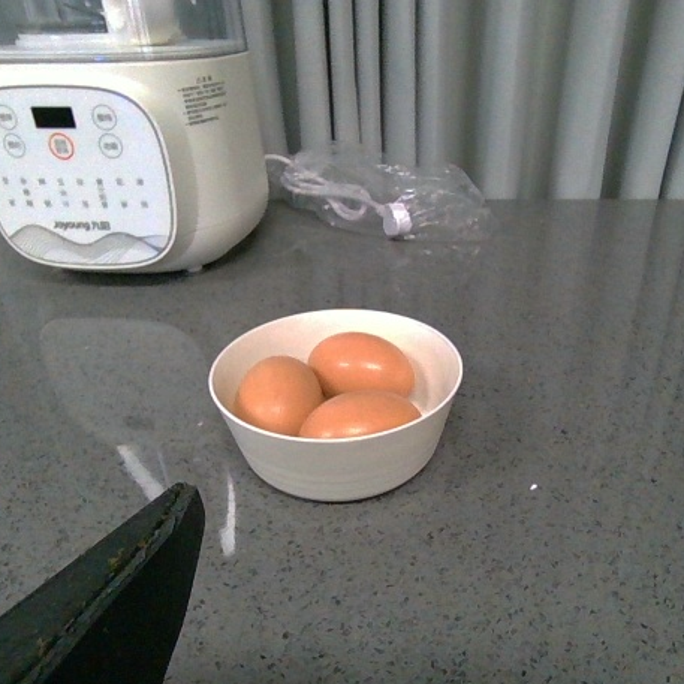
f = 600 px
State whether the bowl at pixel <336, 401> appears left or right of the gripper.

I'm going with left.

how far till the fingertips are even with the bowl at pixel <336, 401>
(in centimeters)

14.2 centimeters more.

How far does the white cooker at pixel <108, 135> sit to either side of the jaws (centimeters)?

20.1 centimeters left or so.

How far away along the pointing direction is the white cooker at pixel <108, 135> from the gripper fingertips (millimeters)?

About 356 millimeters.

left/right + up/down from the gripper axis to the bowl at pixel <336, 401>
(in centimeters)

It's 3.0 centimeters left and 7.4 centimeters down.

